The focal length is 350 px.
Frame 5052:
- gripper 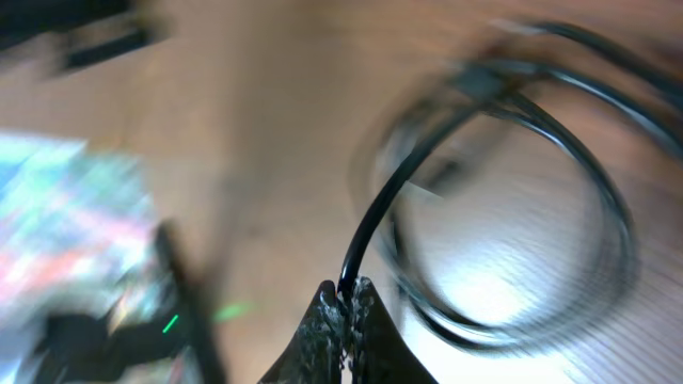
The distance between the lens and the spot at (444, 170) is 199 mm.
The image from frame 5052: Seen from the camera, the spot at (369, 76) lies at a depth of 248 mm.
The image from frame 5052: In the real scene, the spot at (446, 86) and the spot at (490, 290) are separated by 115 mm, point to point.
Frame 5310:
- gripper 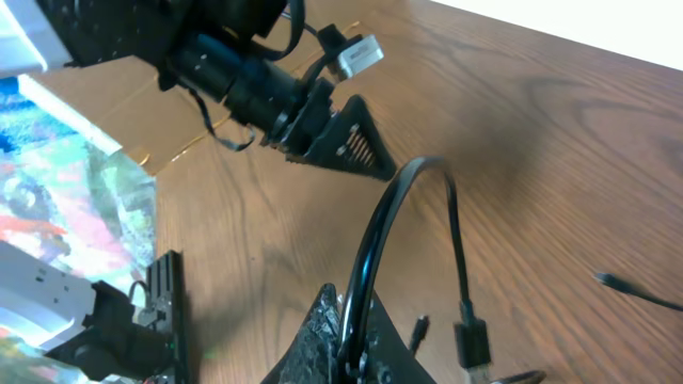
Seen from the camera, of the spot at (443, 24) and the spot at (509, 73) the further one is the spot at (443, 24).
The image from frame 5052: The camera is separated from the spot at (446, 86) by 200 mm.
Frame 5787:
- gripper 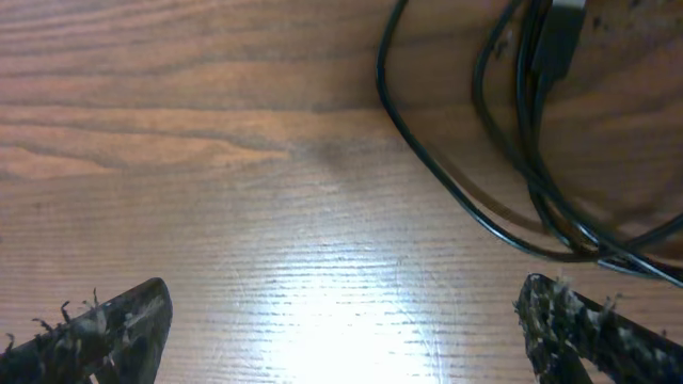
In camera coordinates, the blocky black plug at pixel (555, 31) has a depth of 141 mm.
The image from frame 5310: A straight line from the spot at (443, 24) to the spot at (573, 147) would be 413 mm long.
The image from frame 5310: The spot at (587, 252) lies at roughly 340 mm from the camera.
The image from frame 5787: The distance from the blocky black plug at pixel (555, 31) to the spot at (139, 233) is 228 mm.
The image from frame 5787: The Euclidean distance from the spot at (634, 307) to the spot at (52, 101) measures 316 mm.
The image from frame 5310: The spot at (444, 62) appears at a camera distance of 623 mm.
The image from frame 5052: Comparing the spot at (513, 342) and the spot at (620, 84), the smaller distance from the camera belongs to the spot at (620, 84).
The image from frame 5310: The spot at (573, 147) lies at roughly 412 mm from the camera.
